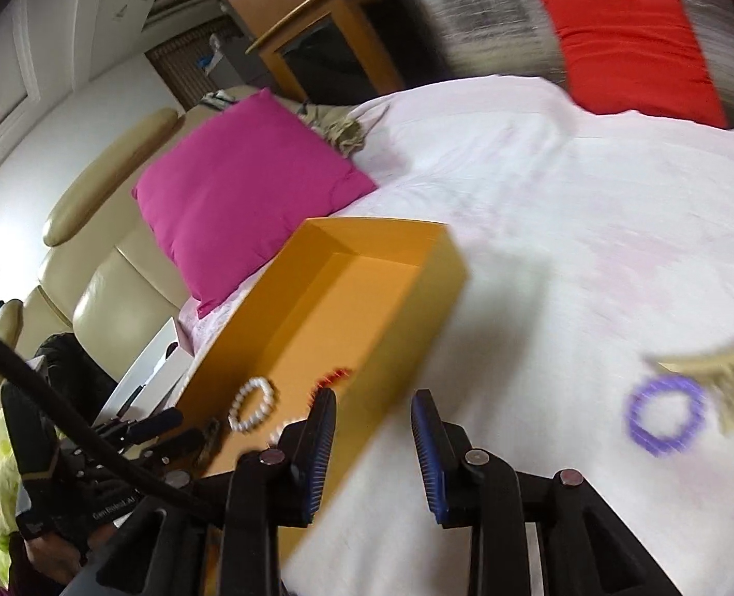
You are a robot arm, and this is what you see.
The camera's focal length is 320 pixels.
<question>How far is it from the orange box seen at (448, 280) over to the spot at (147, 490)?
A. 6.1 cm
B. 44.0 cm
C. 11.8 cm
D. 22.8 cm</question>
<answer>D. 22.8 cm</answer>
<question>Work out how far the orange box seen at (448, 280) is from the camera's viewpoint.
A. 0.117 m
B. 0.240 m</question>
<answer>B. 0.240 m</answer>
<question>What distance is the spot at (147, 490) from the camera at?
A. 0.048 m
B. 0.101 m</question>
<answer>A. 0.048 m</answer>
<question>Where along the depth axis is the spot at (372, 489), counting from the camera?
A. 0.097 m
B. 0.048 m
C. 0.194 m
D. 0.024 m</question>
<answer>C. 0.194 m</answer>
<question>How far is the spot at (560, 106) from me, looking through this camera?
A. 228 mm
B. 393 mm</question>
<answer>B. 393 mm</answer>
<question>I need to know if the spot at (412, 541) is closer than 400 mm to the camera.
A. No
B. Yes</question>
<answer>B. Yes</answer>
